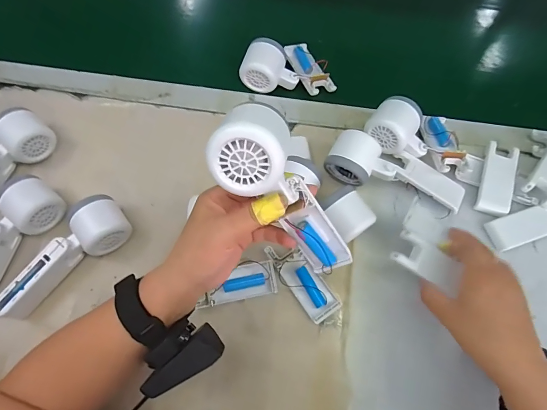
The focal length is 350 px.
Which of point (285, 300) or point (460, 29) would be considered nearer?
point (285, 300)

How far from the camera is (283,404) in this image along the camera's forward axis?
0.380 metres

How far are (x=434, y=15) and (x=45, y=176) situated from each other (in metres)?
0.636

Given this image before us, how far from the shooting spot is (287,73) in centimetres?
50.4

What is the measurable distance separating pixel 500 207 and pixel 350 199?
0.202 meters

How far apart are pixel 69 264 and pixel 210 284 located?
0.223 m

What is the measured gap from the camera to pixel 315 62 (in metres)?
0.520

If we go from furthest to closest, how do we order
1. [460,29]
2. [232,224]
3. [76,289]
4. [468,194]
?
1. [460,29]
2. [468,194]
3. [76,289]
4. [232,224]

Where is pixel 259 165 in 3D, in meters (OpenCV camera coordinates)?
(-0.010, -0.028, 0.247)

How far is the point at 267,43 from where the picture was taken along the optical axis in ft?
1.613

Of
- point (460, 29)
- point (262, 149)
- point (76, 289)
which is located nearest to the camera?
point (262, 149)

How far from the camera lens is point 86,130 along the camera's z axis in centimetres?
49.3

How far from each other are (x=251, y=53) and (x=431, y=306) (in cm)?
39.5

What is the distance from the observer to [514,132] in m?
0.491

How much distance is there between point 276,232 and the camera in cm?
32.2

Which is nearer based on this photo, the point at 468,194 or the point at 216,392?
the point at 216,392

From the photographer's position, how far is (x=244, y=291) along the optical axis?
41.1 cm

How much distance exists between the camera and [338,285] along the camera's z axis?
16.75 inches

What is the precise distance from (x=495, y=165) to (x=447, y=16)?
26.3 centimetres

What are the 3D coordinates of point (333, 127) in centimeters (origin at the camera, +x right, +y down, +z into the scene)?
(8.7, -11.3, 50.9)

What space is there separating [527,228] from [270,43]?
410 millimetres

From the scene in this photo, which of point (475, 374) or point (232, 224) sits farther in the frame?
point (475, 374)

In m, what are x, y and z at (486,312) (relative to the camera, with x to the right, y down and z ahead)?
(0.194, 0.098, 0.325)
